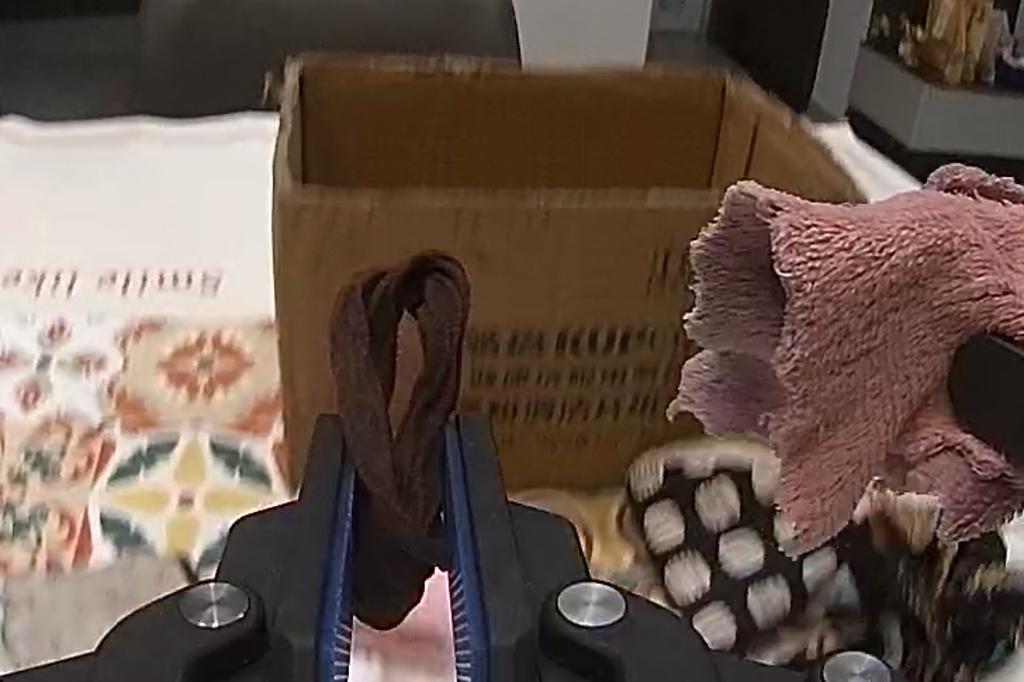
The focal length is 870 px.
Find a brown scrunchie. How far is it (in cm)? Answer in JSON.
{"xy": [397, 460], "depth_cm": 11.6}
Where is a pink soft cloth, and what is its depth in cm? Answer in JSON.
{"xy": [827, 321], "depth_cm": 13.9}
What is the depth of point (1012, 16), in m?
2.429
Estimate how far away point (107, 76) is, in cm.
289.8
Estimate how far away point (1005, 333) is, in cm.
12.4
